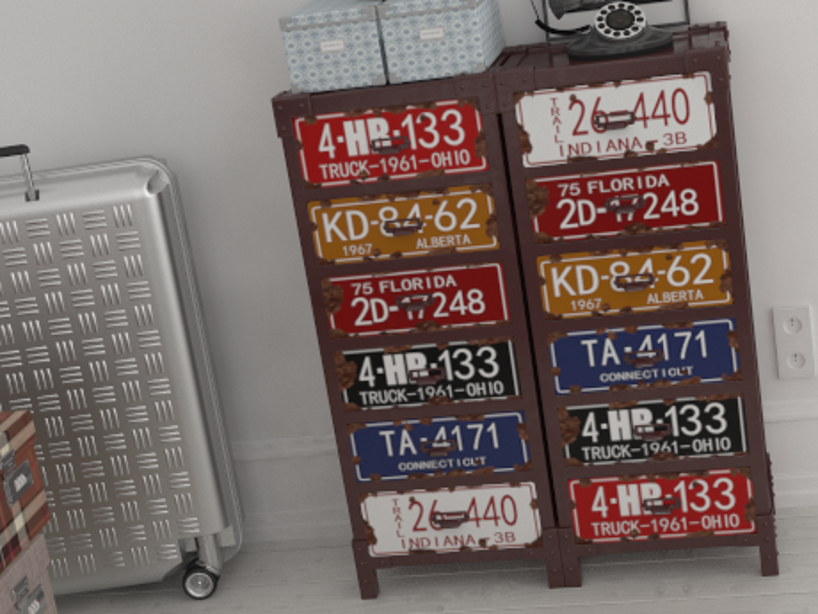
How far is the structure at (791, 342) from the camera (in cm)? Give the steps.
Opposite edges: (792, 305), (797, 378)
Real size ≈ 13.5 cm
Apparent size = √((797 − 792)² + (378 − 305)²) = 73 px
Focal length ≈ 1580 px
Depth = focal length × real size / apparent size = 1580 × 13.5 / 73 = 292.2 cm
